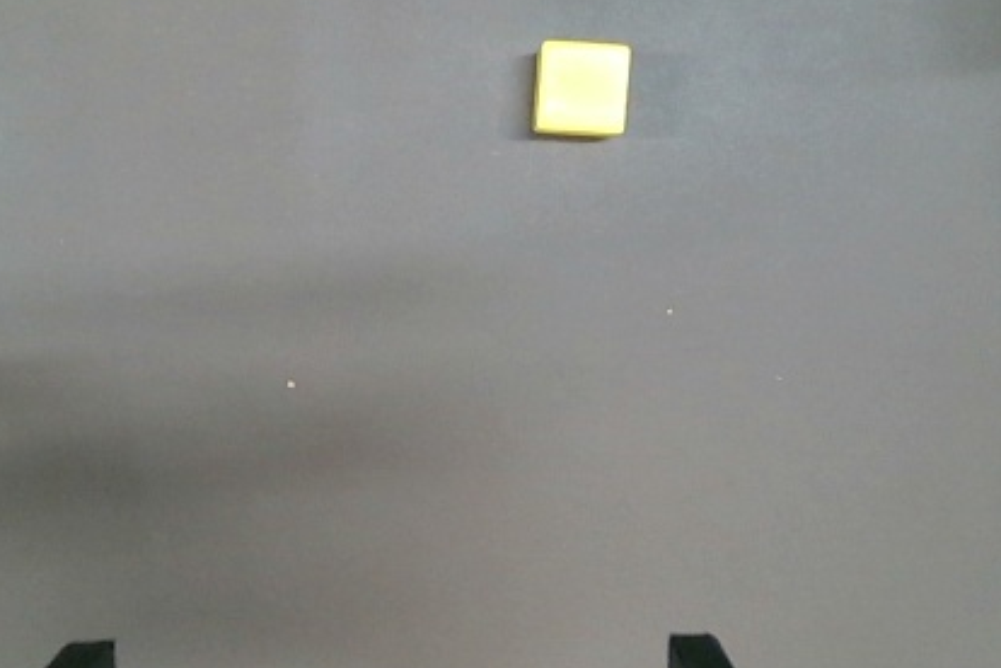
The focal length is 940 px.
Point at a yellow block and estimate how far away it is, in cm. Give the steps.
Position in the image: (586, 90)
Edge pixels: (578, 139), (584, 40)
Size in the image = √((584 − 578)² + (139 − 40)²) = 99 px
Real size ≈ 5.5 cm
Distance = focal length × real size ÷ size in the image = 940 × 5.5 ÷ 99 = 52.2 cm
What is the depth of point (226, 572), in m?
0.630
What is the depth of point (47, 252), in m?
0.599
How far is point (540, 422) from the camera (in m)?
0.605
